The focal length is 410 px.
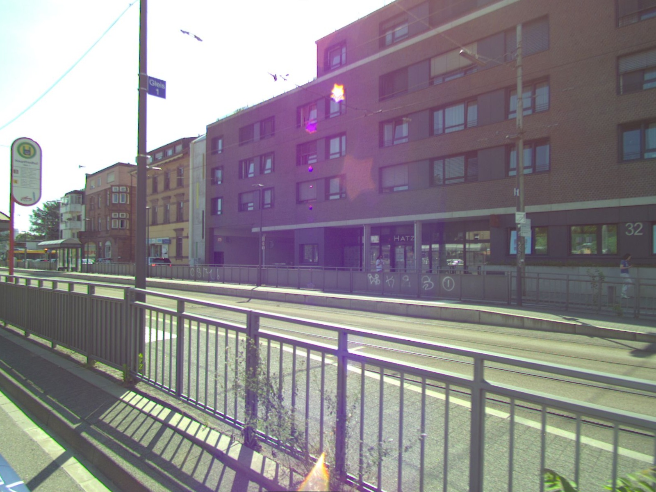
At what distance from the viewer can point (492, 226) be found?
853 inches

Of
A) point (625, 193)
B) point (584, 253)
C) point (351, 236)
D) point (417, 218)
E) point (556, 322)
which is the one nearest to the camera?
point (556, 322)

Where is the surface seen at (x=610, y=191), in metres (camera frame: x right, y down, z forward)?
(12.21, -2.31, 18.42)

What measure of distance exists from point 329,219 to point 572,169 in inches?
585

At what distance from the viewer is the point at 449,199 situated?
23.2 m

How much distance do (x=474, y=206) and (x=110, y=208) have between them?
50.3m

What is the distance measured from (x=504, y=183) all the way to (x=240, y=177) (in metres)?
23.0

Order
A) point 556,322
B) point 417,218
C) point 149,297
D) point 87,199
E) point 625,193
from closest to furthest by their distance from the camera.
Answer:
point 556,322 < point 149,297 < point 625,193 < point 417,218 < point 87,199

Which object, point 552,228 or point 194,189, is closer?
point 552,228

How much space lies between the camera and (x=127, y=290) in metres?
20.3

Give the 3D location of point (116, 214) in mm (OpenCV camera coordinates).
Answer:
(-29368, -4231, 55271)

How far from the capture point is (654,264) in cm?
1670

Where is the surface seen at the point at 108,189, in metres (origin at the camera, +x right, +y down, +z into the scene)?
(-32.03, -7.99, 57.93)

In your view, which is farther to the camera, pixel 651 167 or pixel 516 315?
pixel 651 167

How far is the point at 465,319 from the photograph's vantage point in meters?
10.5

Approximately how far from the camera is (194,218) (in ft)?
138

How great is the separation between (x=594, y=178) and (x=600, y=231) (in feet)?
7.64

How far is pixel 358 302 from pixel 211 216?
3009cm

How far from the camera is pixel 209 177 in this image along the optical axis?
39873mm

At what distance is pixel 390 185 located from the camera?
26.1 meters

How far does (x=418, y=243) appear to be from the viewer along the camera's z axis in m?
24.9

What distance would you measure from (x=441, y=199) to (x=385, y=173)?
4.38 meters

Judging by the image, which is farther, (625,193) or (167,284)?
(167,284)
